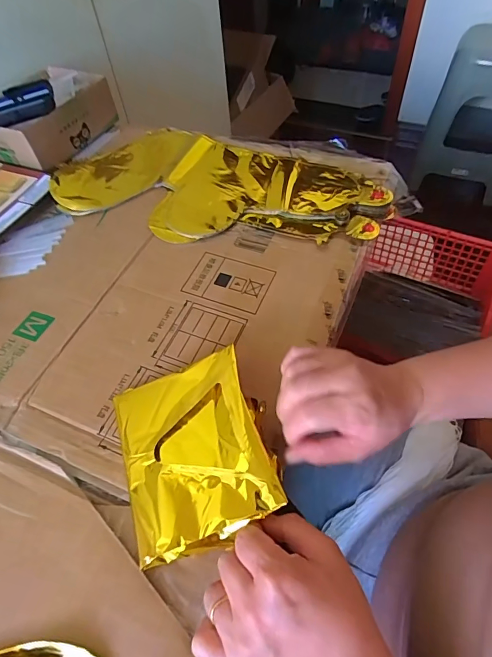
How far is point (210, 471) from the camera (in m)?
0.312
